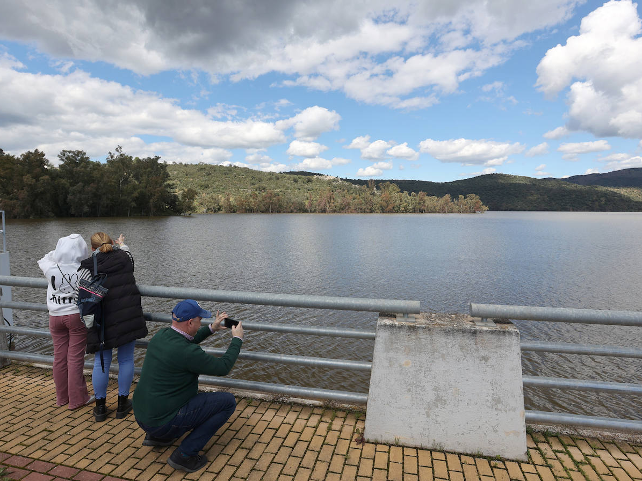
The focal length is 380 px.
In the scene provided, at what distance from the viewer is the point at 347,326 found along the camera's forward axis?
1280 centimetres

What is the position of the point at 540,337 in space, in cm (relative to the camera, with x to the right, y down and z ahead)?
(693, 307, 1208)

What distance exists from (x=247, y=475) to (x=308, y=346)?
7.74m

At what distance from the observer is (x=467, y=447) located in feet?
11.5

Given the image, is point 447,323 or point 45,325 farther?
point 45,325

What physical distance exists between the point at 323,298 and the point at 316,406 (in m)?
1.44

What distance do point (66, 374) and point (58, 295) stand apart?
0.95 metres

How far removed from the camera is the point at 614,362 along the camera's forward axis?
10602mm

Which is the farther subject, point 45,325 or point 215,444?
point 45,325

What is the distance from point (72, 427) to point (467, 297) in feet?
52.9

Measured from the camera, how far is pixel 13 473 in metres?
3.19

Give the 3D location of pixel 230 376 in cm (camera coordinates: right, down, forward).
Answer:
(-211, 315, 875)

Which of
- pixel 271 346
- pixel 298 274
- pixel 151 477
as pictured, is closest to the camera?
pixel 151 477

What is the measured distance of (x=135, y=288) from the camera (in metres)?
4.16

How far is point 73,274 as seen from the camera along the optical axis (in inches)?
164

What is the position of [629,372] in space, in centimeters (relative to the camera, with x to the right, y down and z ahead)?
(788, 340, 982)

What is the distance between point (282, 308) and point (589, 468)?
11.3 meters

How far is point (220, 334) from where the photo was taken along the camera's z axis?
1133 cm

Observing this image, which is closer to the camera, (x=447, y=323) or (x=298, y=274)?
(x=447, y=323)

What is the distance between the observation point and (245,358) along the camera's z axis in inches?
157

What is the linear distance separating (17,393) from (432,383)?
4.89m

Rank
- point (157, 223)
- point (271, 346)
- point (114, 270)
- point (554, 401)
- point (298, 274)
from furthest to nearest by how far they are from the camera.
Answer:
point (157, 223) → point (298, 274) → point (271, 346) → point (554, 401) → point (114, 270)

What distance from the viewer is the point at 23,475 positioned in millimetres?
3163
